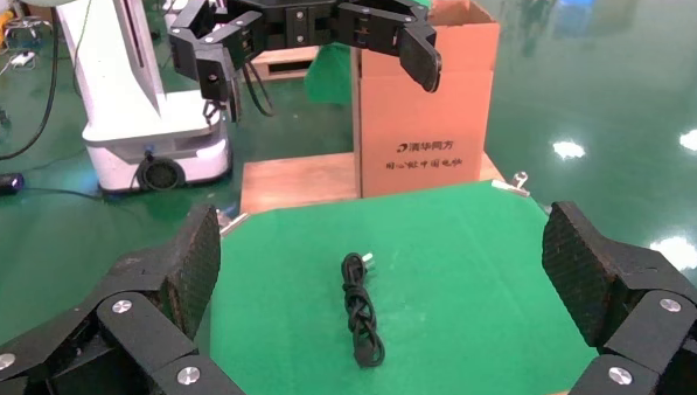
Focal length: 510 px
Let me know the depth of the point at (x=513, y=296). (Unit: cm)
75.7

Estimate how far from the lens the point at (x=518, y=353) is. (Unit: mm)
673

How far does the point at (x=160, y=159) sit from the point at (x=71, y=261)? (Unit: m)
0.556

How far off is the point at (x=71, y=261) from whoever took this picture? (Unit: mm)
1916

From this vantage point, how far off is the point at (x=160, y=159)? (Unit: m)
2.226

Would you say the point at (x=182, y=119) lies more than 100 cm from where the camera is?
Yes.

